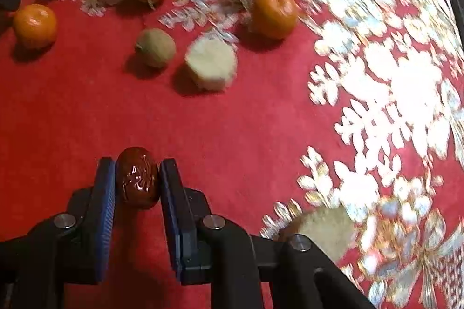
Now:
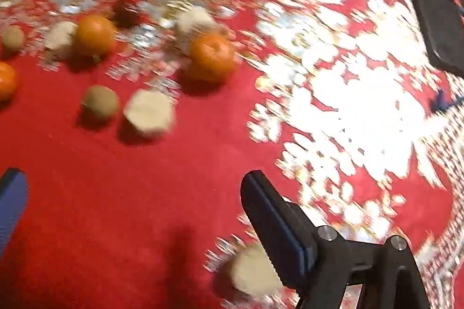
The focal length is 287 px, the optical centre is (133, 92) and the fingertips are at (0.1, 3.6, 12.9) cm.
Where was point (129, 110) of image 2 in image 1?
[190, 56]
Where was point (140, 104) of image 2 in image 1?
[202, 51]
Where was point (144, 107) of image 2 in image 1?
[206, 54]
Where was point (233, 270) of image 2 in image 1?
[298, 236]
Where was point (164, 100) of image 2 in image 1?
[226, 50]
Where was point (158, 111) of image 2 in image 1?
[220, 60]
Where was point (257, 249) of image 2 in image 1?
[318, 215]
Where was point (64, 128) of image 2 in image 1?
[113, 73]
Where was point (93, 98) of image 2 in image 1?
[150, 42]
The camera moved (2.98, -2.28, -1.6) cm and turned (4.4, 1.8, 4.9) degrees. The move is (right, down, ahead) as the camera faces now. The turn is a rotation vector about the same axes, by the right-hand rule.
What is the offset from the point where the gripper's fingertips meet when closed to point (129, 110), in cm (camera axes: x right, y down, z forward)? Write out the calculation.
In image 1: (190, 56)
Lens distortion: small
With the camera's turn undone = (190, 56) rotated by (-4.4, -1.8, -4.9) degrees = (178, 74)
Shift in x = 178 − 129 = 49 px
Pixels from centre = 178 − 133 = 45 px
Depth = (focal length × move right − pixels from centre × move ahead) ÷ shift = (287 × 2.98 − 45 × (-1.6)) ÷ 49 = (855.26 − (-72)) ÷ 49 = 927.26 ÷ 49 = 18.9 cm
Right of the camera = (x − centre x) × depth ÷ focal length = (129 − 133) × 18.9 ÷ 287 = -0.3 cm
Down from the camera = (y − centre y) × depth ÷ focal length = (110 − 92) × 18.9 ÷ 287 = 1.2 cm
Offset = (right, down, depth) − fingertips = (-0.3, 1.2, 18.9) − (0.1, 3.6, 12.9) = (-0.4, -2.4, 6.0) cm
Between the fingers? no
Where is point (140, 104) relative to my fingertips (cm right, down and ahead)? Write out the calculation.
In image 1: (202, 51)
Lens distortion: small
With the camera's turn undone = (202, 51) rotated by (-4.4, -1.8, -4.9) degrees = (189, 68)
Shift in x = 189 − 140 = 49 px
Pixels from centre = 189 − 133 = 56 px
Depth = (focal length × move right − pixels from centre × move ahead) ÷ shift = (287 × 2.98 − 56 × (-1.6)) ÷ 49 = (855.26 − (-89.6)) ÷ 49 = 944.86 ÷ 49 = 19.3 cm
Right of the camera = (x − centre x) × depth ÷ focal length = (140 − 133) × 19.3 ÷ 287 = 0.5 cm
Down from the camera = (y − centre y) × depth ÷ focal length = (104 − 92) × 19.3 ÷ 287 = 0.8 cm
Offset = (right, down, depth) − fingertips = (0.5, 0.8, 19.3) − (0.1, 3.6, 12.9) = (0.4, -2.8, 6.4) cm
Between the fingers? no
